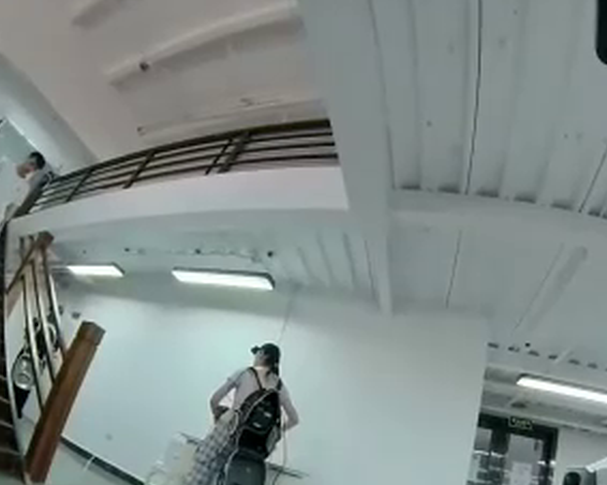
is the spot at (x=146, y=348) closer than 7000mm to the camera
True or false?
True.
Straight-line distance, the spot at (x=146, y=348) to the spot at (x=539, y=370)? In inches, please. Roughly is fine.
About 180in.
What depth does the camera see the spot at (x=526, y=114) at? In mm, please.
About 1532mm.
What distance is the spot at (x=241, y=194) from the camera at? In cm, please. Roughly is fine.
About 259cm.
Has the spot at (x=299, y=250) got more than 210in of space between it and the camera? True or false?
False.
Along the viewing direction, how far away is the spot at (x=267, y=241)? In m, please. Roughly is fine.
About 3.06m.
